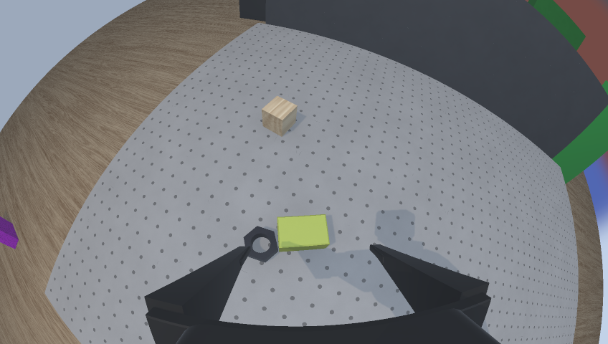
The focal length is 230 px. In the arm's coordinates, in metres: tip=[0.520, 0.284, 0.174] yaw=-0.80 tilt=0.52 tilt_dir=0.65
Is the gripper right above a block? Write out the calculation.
Block: pixel (302, 233)
Going straight down, the gripper lands at: (300, 264)
Offset right in the picture ~ 0.000 m
Offset up in the picture ~ 0.028 m
Picture right, in the arm's axes = (cos(yaw), sin(yaw)) = (cos(-0.80), sin(-0.80)) = (0.697, -0.717)
Picture up, in the arm's axes = (-sin(yaw), cos(yaw)) = (0.717, 0.697)
Move = offset right * picture right + offset up * picture up = 0.000 * (0.697, -0.717) + 0.028 * (0.717, 0.697) = (0.020, 0.020) m
Goal = tip + move = (0.520, 0.284) + (0.020, 0.020) = (0.540, 0.304) m
Length of the move = sqrt(0.020**2 + 0.020**2) = 0.028 m
Lined up (within 0.02 m)? 0.028 >= 0.02, so no
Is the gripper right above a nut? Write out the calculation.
Nut: pixel (258, 234)
Going straight down, the gripper lands at: (300, 264)
Offset right in the picture ~ -0.045 m
Offset up in the picture ~ 0.028 m
Picture right, in the arm's axes = (cos(yaw), sin(yaw)) = (cos(-0.80), sin(-0.80)) = (0.697, -0.717)
Picture up, in the arm's axes = (-sin(yaw), cos(yaw)) = (0.717, 0.697)
Move = offset right * picture right + offset up * picture up = -0.045 * (0.697, -0.717) + 0.028 * (0.717, 0.697) = (-0.011, 0.052) m
Goal = tip + move = (0.520, 0.284) + (-0.011, 0.052) = (0.509, 0.336) m
Length of the move = sqrt((-0.011)**2 + 0.052**2) = 0.053 m
Lined up (within 0.02 m)? 0.053 >= 0.02, so no
